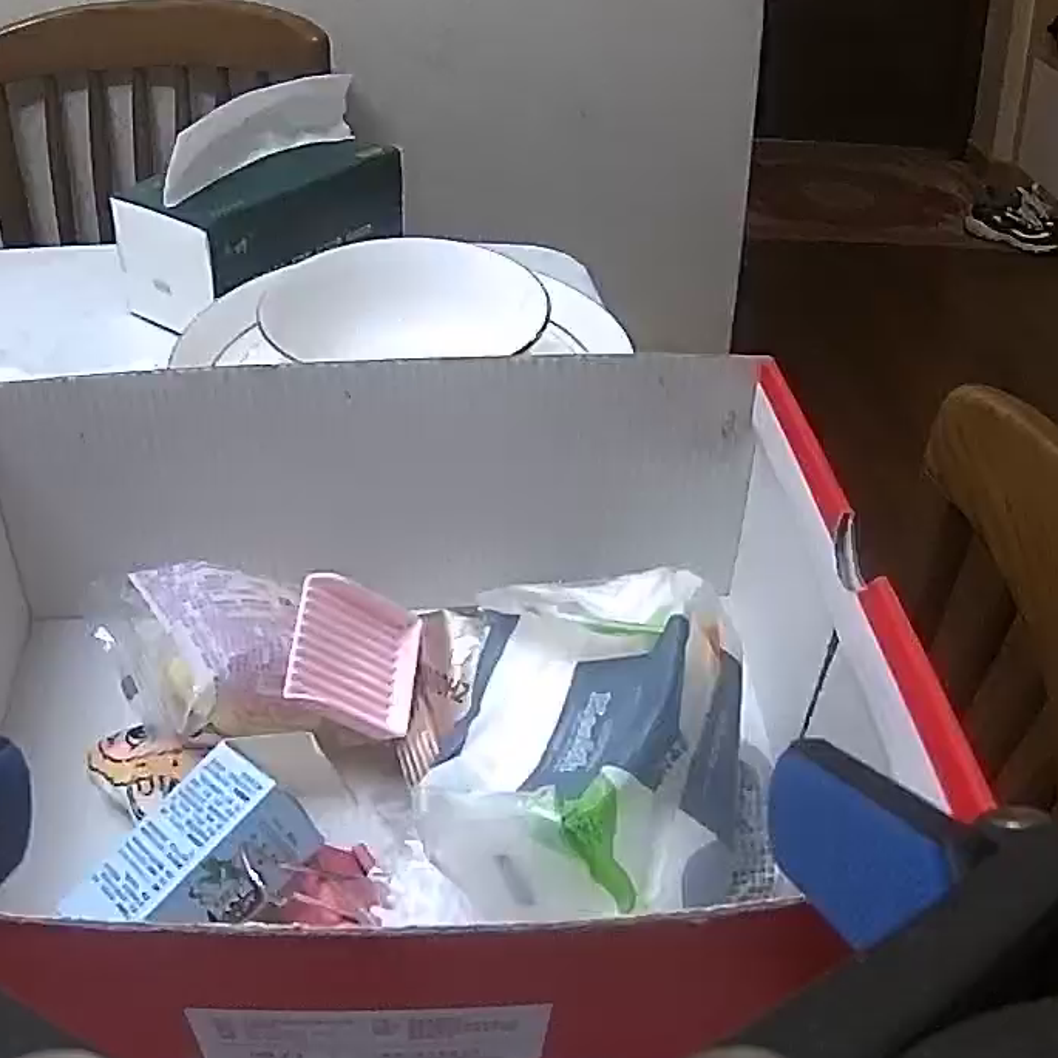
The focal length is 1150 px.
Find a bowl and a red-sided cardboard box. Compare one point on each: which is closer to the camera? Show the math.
Bowl: pixel (373, 300), depth ≈ 48.1 cm
Red-sided cardboard box: pixel (450, 481), depth ≈ 39.8 cm
Comparison: 39.8 < 48.1
Closer to the camera: red-sided cardboard box
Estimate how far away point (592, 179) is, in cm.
134.6
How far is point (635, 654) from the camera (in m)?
0.281
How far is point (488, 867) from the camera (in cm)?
25.3
